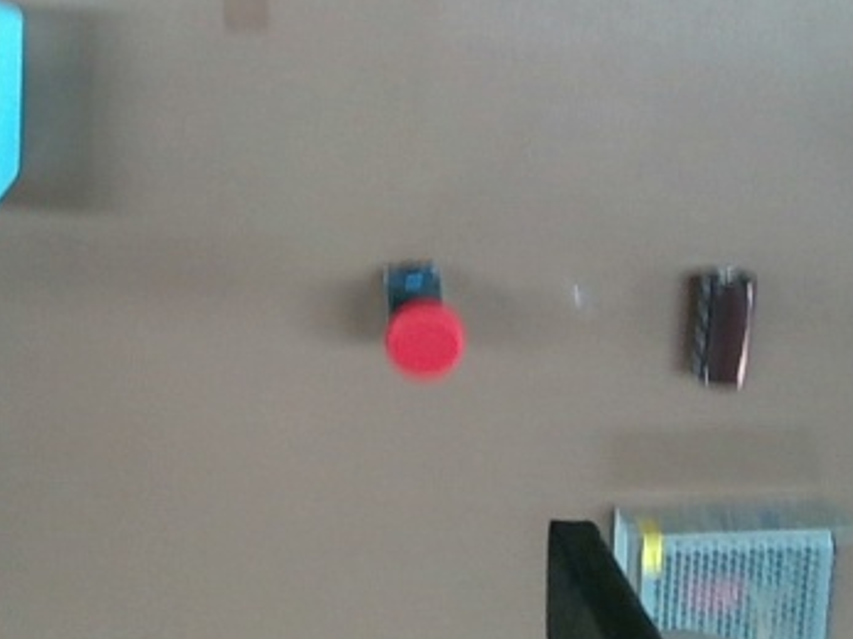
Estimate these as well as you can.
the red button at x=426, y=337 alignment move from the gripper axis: Right by 0.057 meters; down by 0.040 meters.
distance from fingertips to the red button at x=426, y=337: 0.316 meters.
